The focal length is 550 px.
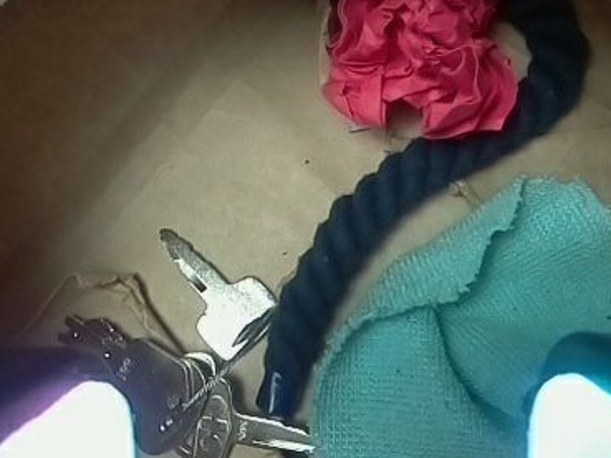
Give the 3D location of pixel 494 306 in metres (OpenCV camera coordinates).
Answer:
(0.060, 0.025, 0.174)

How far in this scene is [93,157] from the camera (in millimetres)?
188

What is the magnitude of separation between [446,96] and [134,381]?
134mm

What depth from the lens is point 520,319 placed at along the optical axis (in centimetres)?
17.0

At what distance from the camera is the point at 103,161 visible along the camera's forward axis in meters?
0.190

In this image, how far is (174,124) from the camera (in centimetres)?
19.3

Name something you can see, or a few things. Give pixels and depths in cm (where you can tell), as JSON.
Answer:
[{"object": "paper bag", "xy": [9, 103], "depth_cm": 16.1}, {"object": "teal cloth", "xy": [505, 326], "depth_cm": 16.7}, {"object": "dark blue rope", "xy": [389, 219]}, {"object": "silver keys", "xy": [197, 359], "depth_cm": 18.2}, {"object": "red crumpled paper", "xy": [419, 40], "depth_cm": 14.4}]

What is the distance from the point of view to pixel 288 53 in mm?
192

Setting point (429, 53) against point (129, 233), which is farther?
point (129, 233)

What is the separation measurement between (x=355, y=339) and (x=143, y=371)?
73mm

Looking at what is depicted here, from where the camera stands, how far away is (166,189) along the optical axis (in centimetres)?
19.3

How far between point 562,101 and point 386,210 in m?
0.066

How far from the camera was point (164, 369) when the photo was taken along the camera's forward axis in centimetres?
18.2

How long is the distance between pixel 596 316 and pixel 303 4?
143mm

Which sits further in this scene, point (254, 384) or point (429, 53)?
point (254, 384)

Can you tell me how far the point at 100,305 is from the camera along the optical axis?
189mm

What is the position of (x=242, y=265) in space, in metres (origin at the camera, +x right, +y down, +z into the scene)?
(-0.021, 0.012, 0.187)
